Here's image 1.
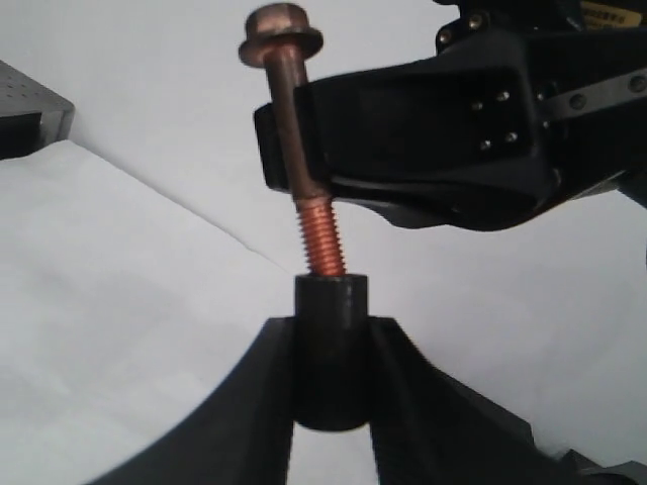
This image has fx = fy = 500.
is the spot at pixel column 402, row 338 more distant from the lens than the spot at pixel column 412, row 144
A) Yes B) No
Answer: B
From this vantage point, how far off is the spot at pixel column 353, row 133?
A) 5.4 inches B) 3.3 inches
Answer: A
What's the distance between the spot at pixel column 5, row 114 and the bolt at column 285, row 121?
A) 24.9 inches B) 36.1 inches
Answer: A
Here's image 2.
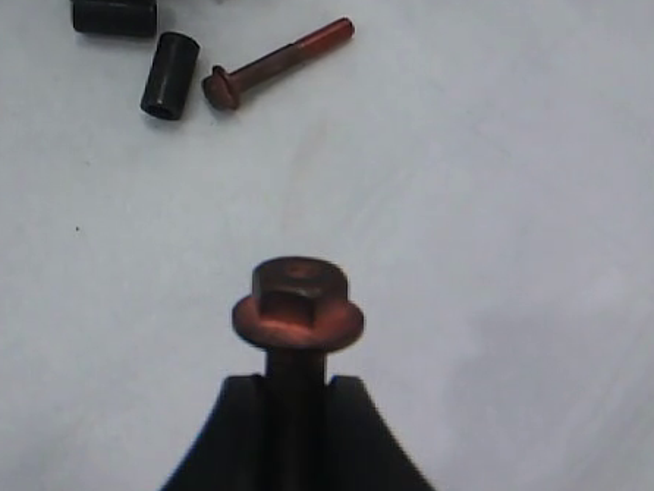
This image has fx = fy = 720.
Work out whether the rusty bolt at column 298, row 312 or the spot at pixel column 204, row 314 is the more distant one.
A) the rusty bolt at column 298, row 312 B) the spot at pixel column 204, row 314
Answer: B
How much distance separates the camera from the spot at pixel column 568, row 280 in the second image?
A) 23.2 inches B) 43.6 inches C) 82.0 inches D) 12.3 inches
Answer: D
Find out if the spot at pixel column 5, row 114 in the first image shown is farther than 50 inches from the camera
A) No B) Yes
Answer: A
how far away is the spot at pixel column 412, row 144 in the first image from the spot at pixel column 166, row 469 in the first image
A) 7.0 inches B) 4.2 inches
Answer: B
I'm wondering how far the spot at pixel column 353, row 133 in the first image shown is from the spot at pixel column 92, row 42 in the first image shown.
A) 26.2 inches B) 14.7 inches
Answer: A
